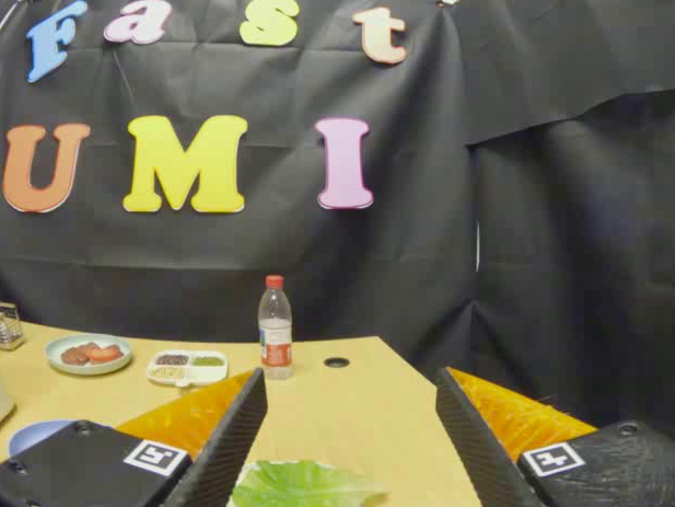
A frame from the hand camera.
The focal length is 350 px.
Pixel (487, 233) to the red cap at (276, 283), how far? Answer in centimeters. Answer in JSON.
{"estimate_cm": 68.8}
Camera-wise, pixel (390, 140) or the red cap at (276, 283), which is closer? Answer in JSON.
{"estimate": "red cap at (276, 283)"}
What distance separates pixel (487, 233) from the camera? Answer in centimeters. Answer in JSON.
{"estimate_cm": 101.4}
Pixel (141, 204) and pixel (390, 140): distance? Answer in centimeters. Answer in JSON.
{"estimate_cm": 79.0}
